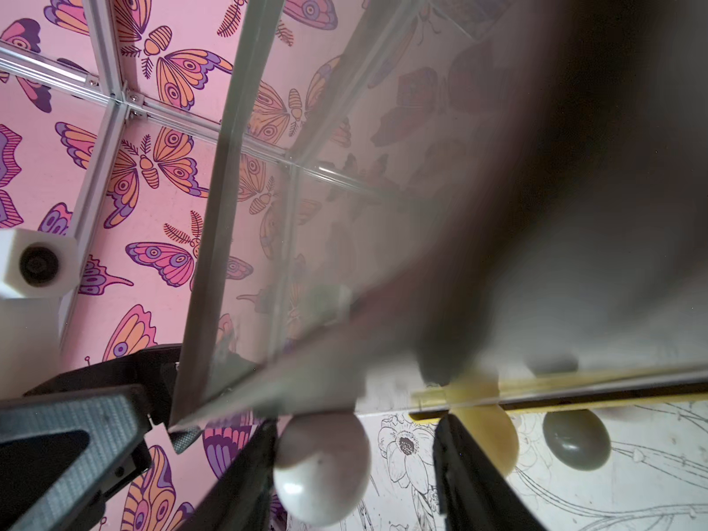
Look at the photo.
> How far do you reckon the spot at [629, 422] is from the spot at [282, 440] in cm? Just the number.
19.3
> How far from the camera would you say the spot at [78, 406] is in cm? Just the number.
9.7
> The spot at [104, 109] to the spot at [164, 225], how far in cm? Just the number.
23.4
